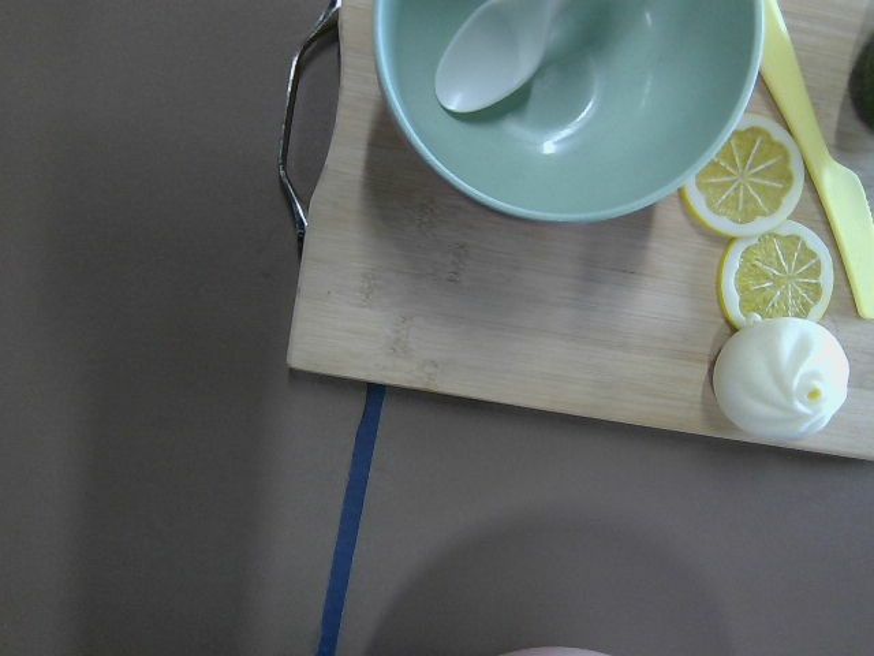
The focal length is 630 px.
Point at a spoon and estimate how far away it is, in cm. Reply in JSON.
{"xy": [496, 51], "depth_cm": 25.6}
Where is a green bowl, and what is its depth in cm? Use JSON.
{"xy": [638, 92], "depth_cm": 26.1}
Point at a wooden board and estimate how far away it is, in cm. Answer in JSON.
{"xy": [434, 293], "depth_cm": 29.8}
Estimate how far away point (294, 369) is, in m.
0.306
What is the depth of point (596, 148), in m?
0.265
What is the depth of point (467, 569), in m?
0.324
